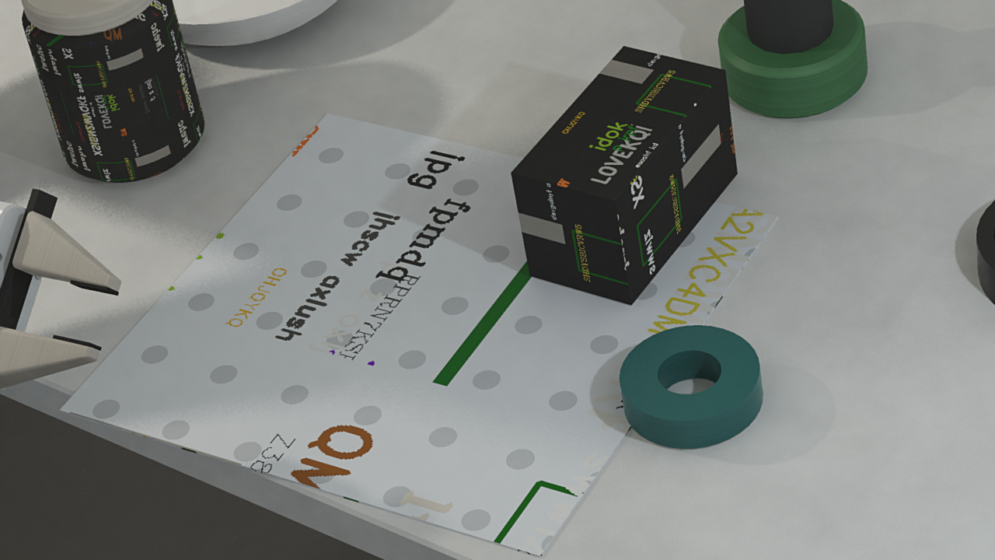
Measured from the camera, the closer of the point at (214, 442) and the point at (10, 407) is the point at (214, 442).
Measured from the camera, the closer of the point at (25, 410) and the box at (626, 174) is the box at (626, 174).
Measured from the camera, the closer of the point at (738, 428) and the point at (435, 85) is the point at (738, 428).
